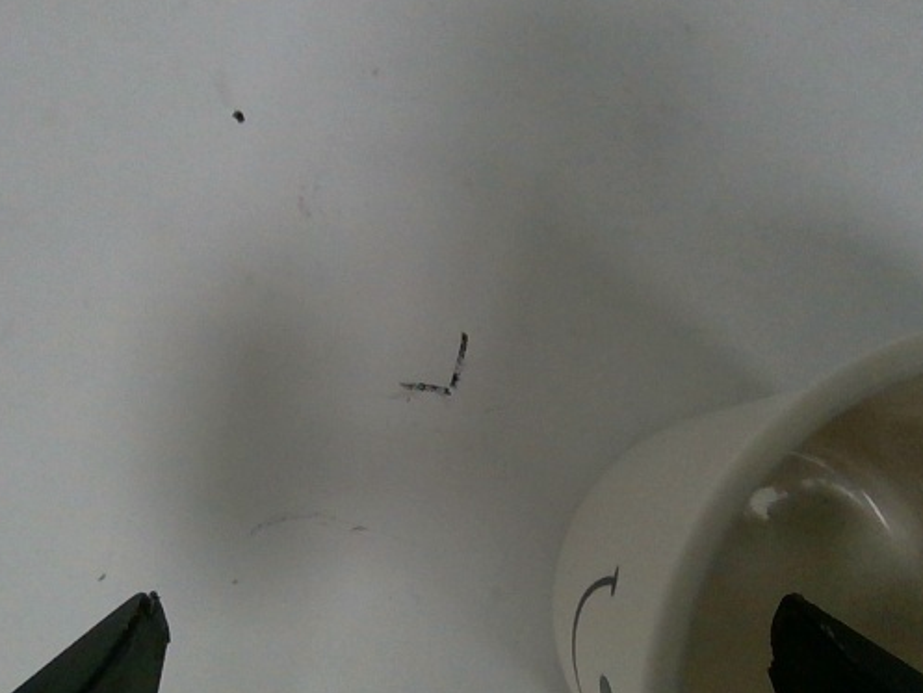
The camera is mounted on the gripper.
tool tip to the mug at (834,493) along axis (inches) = 2
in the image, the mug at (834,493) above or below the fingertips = above
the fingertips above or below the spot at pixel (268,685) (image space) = above
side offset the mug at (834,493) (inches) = 3 to the right
